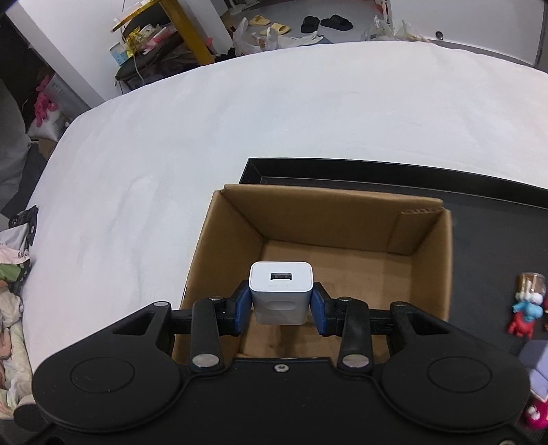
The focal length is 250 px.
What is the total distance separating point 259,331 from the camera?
22.3 cm

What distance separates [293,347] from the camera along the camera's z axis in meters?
0.209

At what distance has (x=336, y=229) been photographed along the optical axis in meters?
0.198

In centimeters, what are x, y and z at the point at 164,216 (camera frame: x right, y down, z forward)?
(-17.1, -1.6, 34.1)

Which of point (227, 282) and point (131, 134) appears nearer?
point (227, 282)

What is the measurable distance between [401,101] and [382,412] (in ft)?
1.236

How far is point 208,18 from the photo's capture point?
1.179m

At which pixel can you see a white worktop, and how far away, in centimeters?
[239, 119], 38.8 centimeters

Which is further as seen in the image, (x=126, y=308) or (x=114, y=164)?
(x=114, y=164)

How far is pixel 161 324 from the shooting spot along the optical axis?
74 mm

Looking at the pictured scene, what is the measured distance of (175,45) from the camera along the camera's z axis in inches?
42.62

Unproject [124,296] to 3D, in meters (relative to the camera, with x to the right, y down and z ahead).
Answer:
(-0.227, 0.099, 0.304)

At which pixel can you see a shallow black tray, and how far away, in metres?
[480, 199], 0.209 metres

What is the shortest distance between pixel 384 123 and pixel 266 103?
194 mm

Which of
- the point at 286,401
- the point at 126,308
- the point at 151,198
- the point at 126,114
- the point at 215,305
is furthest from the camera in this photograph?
the point at 126,114

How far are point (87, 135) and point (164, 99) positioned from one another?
0.417 metres

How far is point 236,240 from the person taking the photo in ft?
0.699

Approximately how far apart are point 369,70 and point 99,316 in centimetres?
59.7

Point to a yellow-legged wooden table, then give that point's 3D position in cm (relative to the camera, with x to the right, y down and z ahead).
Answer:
(186, 32), at (-42.9, -86.9, 83.1)

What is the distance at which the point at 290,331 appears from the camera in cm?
21.5
